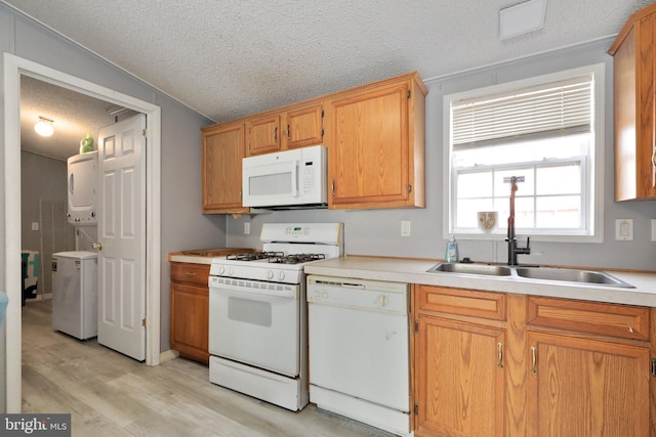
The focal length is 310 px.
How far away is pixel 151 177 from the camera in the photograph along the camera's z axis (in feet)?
8.91

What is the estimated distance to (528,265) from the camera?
6.35 ft

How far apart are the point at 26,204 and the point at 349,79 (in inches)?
216

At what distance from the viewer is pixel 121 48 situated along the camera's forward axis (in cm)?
230

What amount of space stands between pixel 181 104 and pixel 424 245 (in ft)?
8.39

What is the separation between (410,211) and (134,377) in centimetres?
252

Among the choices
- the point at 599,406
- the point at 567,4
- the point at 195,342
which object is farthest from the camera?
the point at 195,342

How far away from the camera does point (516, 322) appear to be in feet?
4.73

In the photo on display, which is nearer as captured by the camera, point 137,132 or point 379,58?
point 379,58

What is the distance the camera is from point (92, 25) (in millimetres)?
2094

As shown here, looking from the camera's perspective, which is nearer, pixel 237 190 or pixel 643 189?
pixel 643 189

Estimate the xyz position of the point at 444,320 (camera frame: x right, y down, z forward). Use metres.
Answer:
(0.60, 0.53, 1.61)

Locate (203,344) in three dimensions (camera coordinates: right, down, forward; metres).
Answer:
(-1.04, 1.05, 2.61)

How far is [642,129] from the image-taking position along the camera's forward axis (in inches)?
57.4

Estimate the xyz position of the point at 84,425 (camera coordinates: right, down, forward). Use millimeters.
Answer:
(-1455, 1238, 1861)

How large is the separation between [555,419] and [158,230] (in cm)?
296

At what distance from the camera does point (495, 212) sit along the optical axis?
2020mm

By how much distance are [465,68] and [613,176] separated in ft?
3.62

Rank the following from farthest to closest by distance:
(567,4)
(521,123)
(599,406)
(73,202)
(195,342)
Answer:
1. (73,202)
2. (195,342)
3. (521,123)
4. (567,4)
5. (599,406)

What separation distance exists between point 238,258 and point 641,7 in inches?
108

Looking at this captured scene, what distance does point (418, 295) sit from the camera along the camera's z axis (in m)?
1.67

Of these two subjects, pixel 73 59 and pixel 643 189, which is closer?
pixel 643 189

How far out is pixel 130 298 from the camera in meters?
2.82
